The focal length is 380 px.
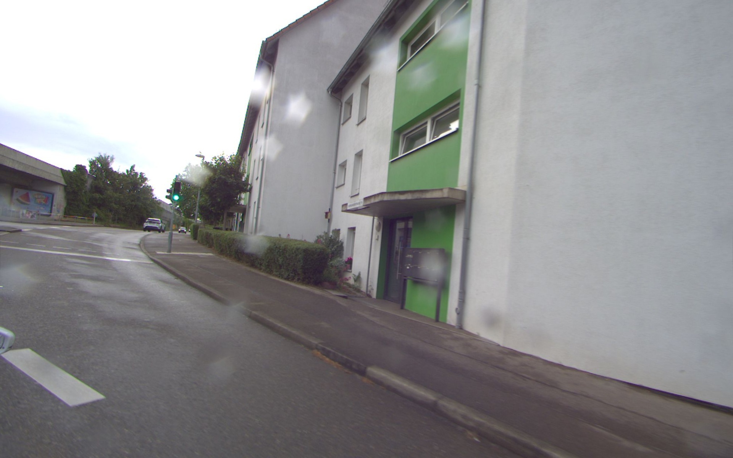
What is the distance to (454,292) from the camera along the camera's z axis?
25.2 ft

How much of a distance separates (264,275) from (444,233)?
252 inches

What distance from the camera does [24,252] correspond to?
10.7m

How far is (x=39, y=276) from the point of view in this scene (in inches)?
301

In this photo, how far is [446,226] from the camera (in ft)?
27.0

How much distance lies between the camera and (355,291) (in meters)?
12.3

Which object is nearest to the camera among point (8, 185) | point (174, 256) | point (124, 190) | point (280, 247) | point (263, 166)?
point (280, 247)

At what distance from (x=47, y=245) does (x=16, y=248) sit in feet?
7.79

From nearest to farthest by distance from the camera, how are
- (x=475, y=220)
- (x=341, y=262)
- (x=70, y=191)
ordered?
(x=475, y=220), (x=341, y=262), (x=70, y=191)

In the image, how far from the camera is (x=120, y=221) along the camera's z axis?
66.4 m

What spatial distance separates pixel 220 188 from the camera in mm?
21536

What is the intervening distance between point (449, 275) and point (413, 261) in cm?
126

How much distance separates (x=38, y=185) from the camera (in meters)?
45.2

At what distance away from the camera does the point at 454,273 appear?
7770 mm

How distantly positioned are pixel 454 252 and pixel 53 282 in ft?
25.7

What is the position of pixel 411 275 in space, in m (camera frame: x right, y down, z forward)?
(1.04, 0.84, 8.98)

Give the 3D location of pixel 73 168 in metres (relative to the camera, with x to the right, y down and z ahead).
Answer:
(-39.35, -9.09, 50.22)

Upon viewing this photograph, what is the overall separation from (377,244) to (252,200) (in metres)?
11.6

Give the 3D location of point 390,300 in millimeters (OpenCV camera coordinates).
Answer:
(659, 1707, 10927)

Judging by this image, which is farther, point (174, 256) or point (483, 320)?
point (174, 256)

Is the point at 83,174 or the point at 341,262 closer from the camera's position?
the point at 341,262

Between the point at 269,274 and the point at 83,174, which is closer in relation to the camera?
the point at 269,274

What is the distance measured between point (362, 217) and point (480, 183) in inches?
250
